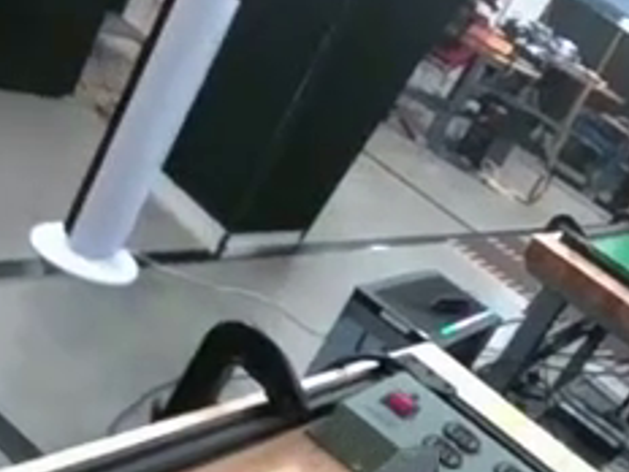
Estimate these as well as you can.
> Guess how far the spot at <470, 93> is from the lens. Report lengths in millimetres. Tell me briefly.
Measured from the camera, the spot at <470, 93> is 5790 millimetres away.
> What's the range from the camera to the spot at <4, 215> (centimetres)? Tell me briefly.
The distance from the camera to the spot at <4, 215> is 269.9 centimetres.
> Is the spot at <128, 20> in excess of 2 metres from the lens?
yep
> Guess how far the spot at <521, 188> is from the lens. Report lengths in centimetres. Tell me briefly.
Measured from the camera, the spot at <521, 188> is 568.1 centimetres away.
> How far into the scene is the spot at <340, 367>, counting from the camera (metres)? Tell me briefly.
From the lens, the spot at <340, 367> is about 0.745 metres away.
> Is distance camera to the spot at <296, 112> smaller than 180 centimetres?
nope
